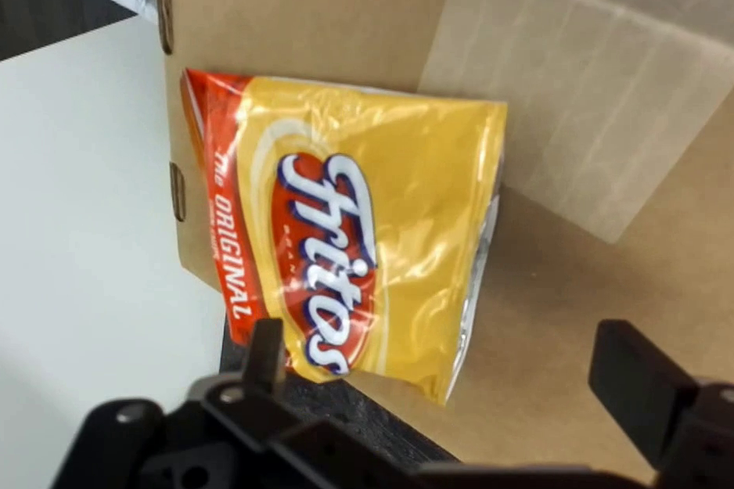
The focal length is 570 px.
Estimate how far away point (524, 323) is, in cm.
20.9
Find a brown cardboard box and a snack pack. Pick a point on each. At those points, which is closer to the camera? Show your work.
Brown cardboard box: pixel (664, 225), depth ~ 16.0 cm
Snack pack: pixel (351, 170), depth ~ 18.5 cm
Comparison: 16.0 < 18.5
Answer: brown cardboard box
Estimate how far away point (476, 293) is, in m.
0.21
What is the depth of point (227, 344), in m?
0.60
